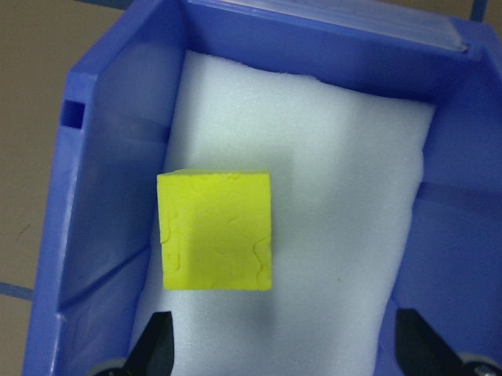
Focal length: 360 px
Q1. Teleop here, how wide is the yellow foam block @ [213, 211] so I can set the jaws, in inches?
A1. Around 2.3 inches, I'd say.

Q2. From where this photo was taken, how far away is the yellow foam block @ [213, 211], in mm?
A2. Its depth is about 187 millimeters.

